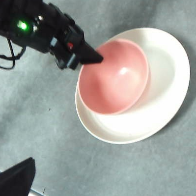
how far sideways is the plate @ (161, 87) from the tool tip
Best guess: 2.8 in right.
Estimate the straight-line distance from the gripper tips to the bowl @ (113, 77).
11.1 in, roughly.
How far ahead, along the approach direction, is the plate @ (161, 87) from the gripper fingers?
Roughly 9.2 in ahead of the tips.
